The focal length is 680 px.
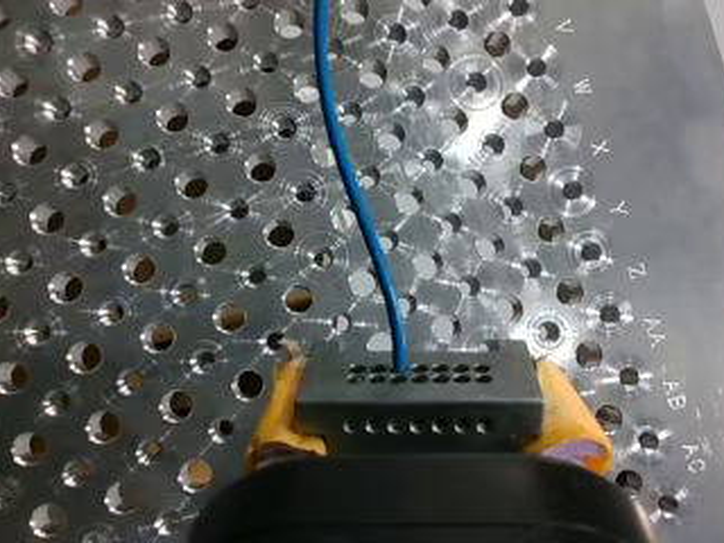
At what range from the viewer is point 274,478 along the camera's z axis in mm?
81

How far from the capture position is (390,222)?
203 millimetres

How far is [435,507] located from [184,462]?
133 mm

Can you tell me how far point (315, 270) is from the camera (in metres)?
0.20

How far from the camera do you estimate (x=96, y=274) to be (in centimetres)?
19.7

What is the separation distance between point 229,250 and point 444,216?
6.4 cm

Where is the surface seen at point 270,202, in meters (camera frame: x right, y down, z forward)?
(-0.027, -0.020, 0.202)

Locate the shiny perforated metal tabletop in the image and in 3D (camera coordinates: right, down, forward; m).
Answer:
(93, 227), at (-0.075, -0.012, 0.198)

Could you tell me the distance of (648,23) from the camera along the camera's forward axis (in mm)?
216

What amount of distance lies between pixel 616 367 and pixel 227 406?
116 mm

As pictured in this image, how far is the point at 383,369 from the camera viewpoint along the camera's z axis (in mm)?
117

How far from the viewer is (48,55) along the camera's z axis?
203mm

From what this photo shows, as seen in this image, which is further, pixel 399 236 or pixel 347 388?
pixel 399 236

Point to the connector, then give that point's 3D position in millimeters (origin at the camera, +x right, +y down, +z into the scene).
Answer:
[421, 392], at (10, 20, 110)

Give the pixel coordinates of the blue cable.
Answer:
(360,213)

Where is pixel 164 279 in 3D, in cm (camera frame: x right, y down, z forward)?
(-5.6, 0.2, 19.8)

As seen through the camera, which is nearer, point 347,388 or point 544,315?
point 347,388

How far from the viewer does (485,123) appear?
0.21 metres

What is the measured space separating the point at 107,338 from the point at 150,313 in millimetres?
13

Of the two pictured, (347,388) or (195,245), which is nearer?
(347,388)
